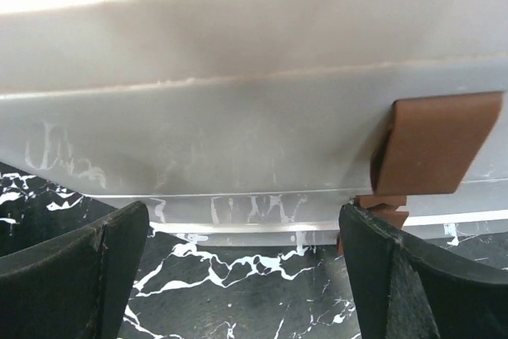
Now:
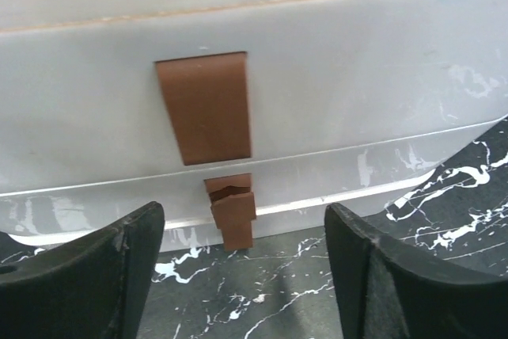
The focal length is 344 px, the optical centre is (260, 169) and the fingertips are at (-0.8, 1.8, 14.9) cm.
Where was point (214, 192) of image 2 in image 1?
[369, 207]
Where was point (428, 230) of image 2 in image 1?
out of view
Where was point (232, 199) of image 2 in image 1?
[385, 213]
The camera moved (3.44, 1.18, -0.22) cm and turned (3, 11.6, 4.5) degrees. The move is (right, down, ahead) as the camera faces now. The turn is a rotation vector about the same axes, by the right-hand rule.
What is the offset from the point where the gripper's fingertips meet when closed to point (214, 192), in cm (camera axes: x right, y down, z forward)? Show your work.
Same point in image 1: (369, 207)
Lens distortion: small
Corrected for the turn = (369, 207) rotated by (-3, -11.6, -4.5) degrees = (300, 218)
Disparity in x = 300 - 214 = 86 px
Pixels from centre = 300 - 260 = 40 px
Depth = (focal length * move right - pixels from centre * move ahead) / disparity = (344 * 3.44 - 40 * (-0.22)) / 86 = (1183.36 - (-8.8)) / 86 = 1192.16 / 86 = 13.9 cm
Right of the camera = (x - centre x) * depth / focal length = (214 - 260) * 13.9 / 344 = -1.9 cm
Down from the camera = (y - centre y) * depth / focal length = (192 - 169) * 13.9 / 344 = 0.9 cm
Offset = (right, down, depth) - fingertips = (-1.9, 0.9, 13.9) - (-0.8, 1.8, 14.9) = (-1.1, -0.9, -1.0) cm
If I closed now, would that point be between the fingertips? maybe
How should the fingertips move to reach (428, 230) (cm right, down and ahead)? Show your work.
Same point in image 1: out of view, so can't triangulate
Depth by eye ≈ 28.1 cm
Right of the camera ≈ 13.9 cm
Down from the camera ≈ 5.0 cm
Offset = (right, down, depth) - fingertips = (13.9, 5.0, 28.1) - (-0.8, 1.8, 14.9) = (14.7, 3.2, 13.2) cm
If I closed now, would that point be between the fingertips? no
